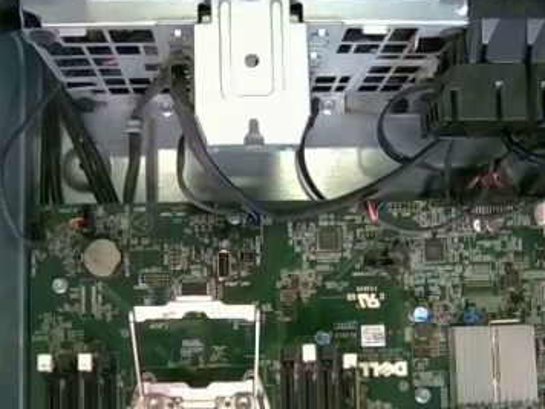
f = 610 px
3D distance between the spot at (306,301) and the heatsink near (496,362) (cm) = 10.6
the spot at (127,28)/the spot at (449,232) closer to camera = spot at (127,28)
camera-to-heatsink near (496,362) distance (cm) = 32.2
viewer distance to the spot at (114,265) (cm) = 31.9
